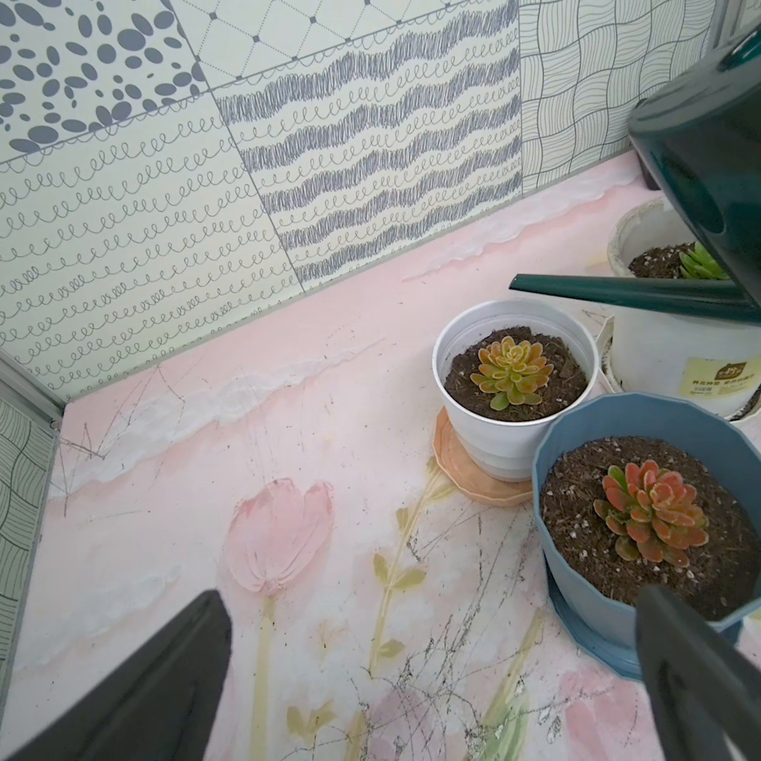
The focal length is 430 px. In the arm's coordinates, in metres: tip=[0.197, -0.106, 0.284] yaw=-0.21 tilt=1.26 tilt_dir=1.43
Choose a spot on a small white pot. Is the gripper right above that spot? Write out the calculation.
Small white pot: pixel (501, 445)
Where the gripper would land: (514, 751)
Error right in the image: about 0.019 m (measured parallel to the ground, though from here the point appears left of the landing spot)
Error up in the image: about 0.157 m
Image right, in the arm's axes = (cos(yaw), sin(yaw)) = (cos(-0.21), sin(-0.21)) = (0.978, -0.208)
Image up, in the arm's axes = (-sin(yaw), cos(yaw)) = (0.208, 0.978)
Move = error right * image right + error up * image up = 0.019 * (0.978, -0.208) + 0.157 * (0.208, 0.978) = (0.051, 0.150) m
Target = tip + move = (0.197, -0.106) + (0.051, 0.150) = (0.248, 0.044) m
Length of the move = sqrt(0.051^2 + 0.150^2) = 0.158 m
Lined up (within 0.02 m)? 0.158 >= 0.02, so no
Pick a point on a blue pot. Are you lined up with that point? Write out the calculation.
Blue pot: pixel (645, 416)
Where the gripper would land: (514, 751)
Error right in the image: about 0.120 m
Error up in the image: about 0.156 m
Image right, in the arm's axes = (cos(yaw), sin(yaw)) = (cos(-0.21), sin(-0.21)) = (0.978, -0.208)
Image up, in the arm's axes = (-sin(yaw), cos(yaw)) = (0.208, 0.978)
Move = error right * image right + error up * image up = 0.120 * (0.978, -0.208) + 0.156 * (0.208, 0.978) = (0.150, 0.128) m
Target = tip + move = (0.197, -0.106) + (0.150, 0.128) = (0.347, 0.022) m
Length of the move = sqrt(0.150^2 + 0.128^2) = 0.197 m
Lined up (within 0.02 m)? 0.197 >= 0.02, so no
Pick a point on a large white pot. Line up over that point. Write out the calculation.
Large white pot: pixel (701, 360)
Where the gripper would land: (514, 751)
Error right in the image: about 0.183 m
Error up in the image: about 0.214 m
Image right, in the arm's axes = (cos(yaw), sin(yaw)) = (cos(-0.21), sin(-0.21)) = (0.978, -0.208)
Image up, in the arm's axes = (-sin(yaw), cos(yaw)) = (0.208, 0.978)
Move = error right * image right + error up * image up = 0.183 * (0.978, -0.208) + 0.214 * (0.208, 0.978) = (0.223, 0.171) m
Target = tip + move = (0.197, -0.106) + (0.223, 0.171) = (0.420, 0.065) m
Length of the move = sqrt(0.223^2 + 0.171^2) = 0.281 m
Lined up to begin with (within 0.02 m)? 0.281 >= 0.02, so no
